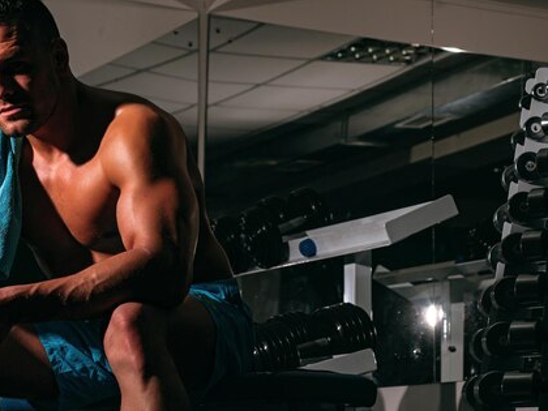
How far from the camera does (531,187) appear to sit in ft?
10.4

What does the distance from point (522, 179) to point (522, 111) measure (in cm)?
22

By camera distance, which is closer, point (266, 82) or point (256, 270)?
point (256, 270)

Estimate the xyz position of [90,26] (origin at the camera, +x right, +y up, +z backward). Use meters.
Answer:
(-0.68, 0.66, -4.61)

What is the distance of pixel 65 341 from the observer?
80.1 inches

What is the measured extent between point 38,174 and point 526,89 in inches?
57.8

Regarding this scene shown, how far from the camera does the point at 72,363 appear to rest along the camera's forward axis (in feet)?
6.63

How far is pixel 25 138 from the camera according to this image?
237 cm

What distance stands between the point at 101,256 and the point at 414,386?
5.32 ft

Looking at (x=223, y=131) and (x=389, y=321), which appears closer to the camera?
(x=389, y=321)

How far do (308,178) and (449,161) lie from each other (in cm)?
73

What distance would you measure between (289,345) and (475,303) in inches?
33.7

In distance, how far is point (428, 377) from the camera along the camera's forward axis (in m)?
3.59

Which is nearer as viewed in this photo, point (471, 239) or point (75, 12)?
point (471, 239)

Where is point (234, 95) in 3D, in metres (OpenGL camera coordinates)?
(-0.15, 0.41, -4.67)

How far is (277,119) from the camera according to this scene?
4.51 metres

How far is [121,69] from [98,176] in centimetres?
255

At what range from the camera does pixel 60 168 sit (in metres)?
2.29

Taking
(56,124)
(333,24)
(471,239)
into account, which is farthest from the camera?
(333,24)

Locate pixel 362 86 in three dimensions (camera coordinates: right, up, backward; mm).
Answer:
(285, 385, -4080)

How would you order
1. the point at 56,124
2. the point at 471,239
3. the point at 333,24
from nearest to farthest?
the point at 56,124 < the point at 471,239 < the point at 333,24

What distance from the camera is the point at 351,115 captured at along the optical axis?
4112 millimetres

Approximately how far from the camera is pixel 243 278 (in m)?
4.44
